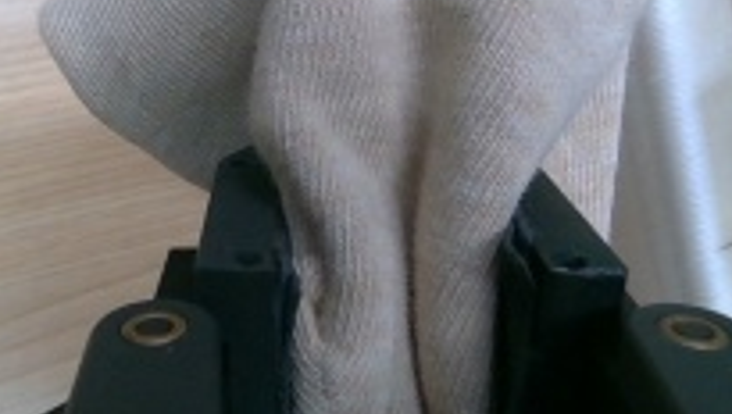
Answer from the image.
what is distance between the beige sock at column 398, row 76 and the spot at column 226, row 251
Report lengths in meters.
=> around 0.028m
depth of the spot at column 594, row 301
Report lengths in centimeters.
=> around 8.3cm
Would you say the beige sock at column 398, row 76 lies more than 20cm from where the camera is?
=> nope
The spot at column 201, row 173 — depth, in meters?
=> around 0.117m
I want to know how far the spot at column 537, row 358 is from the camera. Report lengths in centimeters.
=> around 8.5cm
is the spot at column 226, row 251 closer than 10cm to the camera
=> yep
